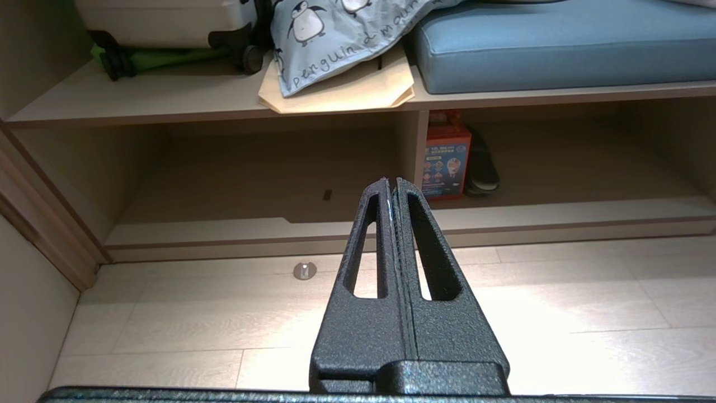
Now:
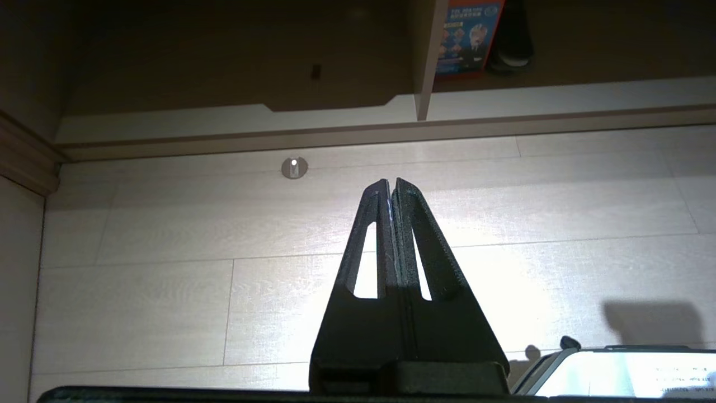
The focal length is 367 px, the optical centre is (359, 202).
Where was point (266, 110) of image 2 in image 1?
[285, 222]
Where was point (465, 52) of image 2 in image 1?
[445, 179]
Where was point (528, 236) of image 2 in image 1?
[515, 330]
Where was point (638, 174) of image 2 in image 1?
[606, 277]
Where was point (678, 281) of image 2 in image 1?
[663, 372]
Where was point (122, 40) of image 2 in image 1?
[175, 170]
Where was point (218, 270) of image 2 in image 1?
[227, 359]
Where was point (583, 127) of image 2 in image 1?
[551, 238]
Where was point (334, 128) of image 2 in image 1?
[340, 236]
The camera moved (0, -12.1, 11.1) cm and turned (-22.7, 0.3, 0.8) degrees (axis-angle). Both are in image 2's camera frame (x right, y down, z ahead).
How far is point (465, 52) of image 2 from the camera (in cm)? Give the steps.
Same point in image 1: (445, 179)
Lens distortion: small
Without the rotation = (445, 179) rotated by (22.7, -0.3, -0.8) degrees = (451, 19)
Parallax in y = 19 - 52 = -33 px
Pixels from centre = 19 - 202 = -183 px
Depth = (focal length · move down - pixels from centre · move ahead) / parallax = (367 · (-12.1) - (-183) · 11.1) / (-33) = (-4440.7 - (-2031.3)) / (-33) = -2409.4 / (-33) = 73.0 cm
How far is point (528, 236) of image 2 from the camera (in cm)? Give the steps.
Same point in image 1: (515, 330)
Lens distortion: small
Without the rotation = (515, 330) rotated by (22.7, -0.3, -0.8) degrees = (505, 178)
Parallax in y = 178 - 236 = -58 px
Pixels from centre = 178 - 202 = -24 px
Depth = (focal length · move down - pixels from centre · move ahead) / parallax = (367 · (-12.1) - (-24) · 11.1) / (-58) = (-4440.7 - (-266.4)) / (-58) = -4174.3 / (-58) = 72.0 cm
